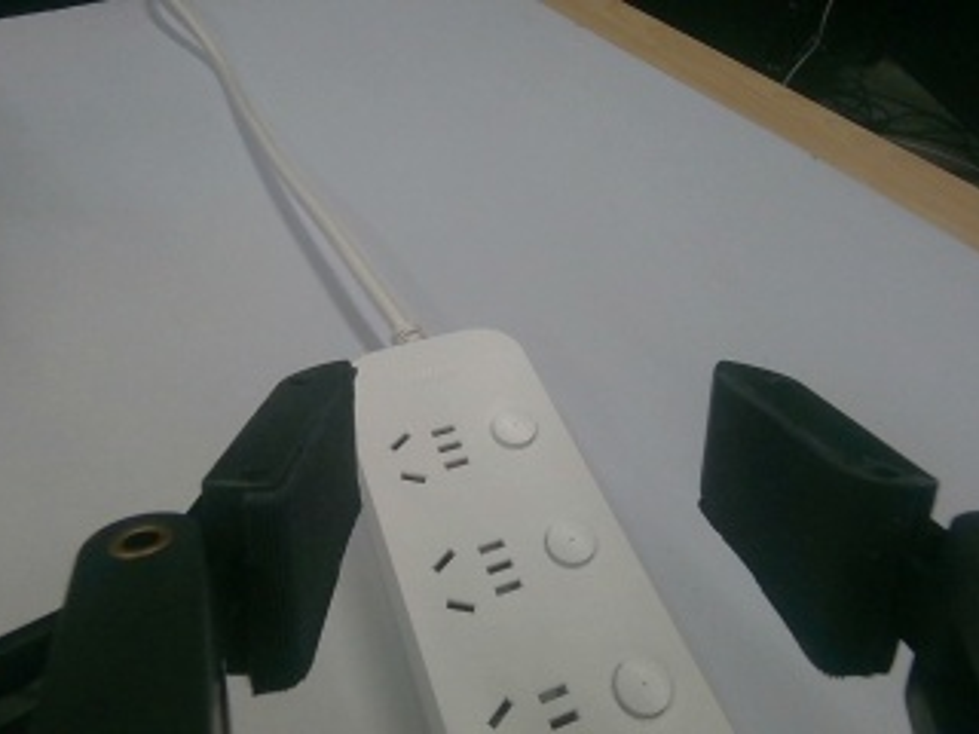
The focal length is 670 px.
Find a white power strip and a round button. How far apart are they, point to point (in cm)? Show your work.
White power strip: at (546, 649), depth ≈ 17.3 cm
Round button: at (640, 683), depth ≈ 16.8 cm
Gap across the image ≈ 2.4 cm
Depth gap = 17.3 − 16.8 = 0.5 cm
Distance = √(gap across the image² + depth gap²) = √(2.4² + 0.5²) = 2.5 cm
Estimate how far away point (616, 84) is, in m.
0.429
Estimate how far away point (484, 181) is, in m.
0.353
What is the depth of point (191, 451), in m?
0.239
